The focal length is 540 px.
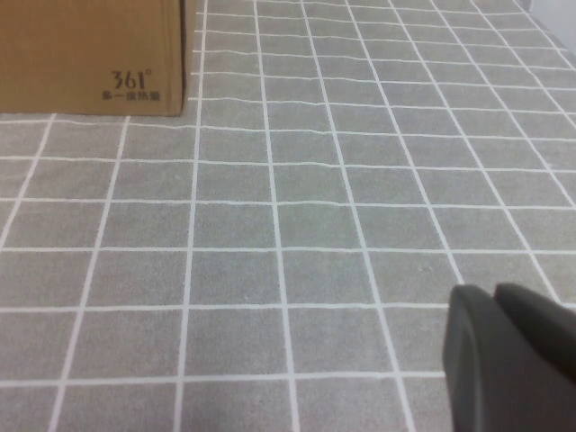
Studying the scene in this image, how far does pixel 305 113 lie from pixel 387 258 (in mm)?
167

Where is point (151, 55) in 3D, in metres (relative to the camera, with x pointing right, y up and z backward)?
(-0.090, 0.116, -0.370)

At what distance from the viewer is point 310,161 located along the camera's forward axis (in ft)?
1.252

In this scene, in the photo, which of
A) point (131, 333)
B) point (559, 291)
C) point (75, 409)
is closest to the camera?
point (75, 409)

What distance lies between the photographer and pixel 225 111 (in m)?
0.426

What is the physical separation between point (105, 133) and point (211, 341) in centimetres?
20.2

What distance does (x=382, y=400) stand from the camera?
0.243 metres

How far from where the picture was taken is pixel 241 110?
0.429m

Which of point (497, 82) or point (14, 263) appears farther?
point (497, 82)

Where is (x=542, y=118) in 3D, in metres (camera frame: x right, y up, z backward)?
(0.211, 0.090, -0.453)

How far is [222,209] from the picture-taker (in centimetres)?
33.5

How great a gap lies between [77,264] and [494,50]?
46.0 cm

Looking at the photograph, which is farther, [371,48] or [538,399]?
[371,48]

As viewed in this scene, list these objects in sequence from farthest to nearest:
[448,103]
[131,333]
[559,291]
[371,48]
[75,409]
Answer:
[371,48]
[448,103]
[559,291]
[131,333]
[75,409]

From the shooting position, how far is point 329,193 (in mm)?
354

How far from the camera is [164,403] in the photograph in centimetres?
23.3

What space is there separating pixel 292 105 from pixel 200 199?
0.142 meters

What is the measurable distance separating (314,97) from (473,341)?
379mm

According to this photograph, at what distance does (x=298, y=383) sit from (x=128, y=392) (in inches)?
2.91

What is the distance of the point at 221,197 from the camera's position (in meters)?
0.344

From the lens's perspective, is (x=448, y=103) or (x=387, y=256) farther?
(x=448, y=103)

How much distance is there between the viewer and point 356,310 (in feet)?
0.921

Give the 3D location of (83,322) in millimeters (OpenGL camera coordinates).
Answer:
(-97, -45, -263)
